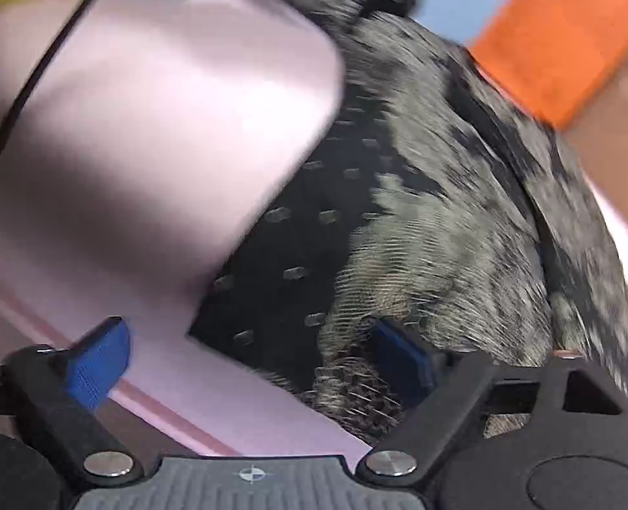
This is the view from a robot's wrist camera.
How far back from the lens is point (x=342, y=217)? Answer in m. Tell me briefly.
Point (x=342, y=217) lies at roughly 0.173 meters from the camera.
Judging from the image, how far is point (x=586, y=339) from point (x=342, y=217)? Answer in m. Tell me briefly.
From point (x=586, y=339) to point (x=342, y=217) it is 0.183 meters.
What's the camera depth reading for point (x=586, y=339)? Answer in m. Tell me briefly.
Point (x=586, y=339) sits 0.251 meters from the camera.
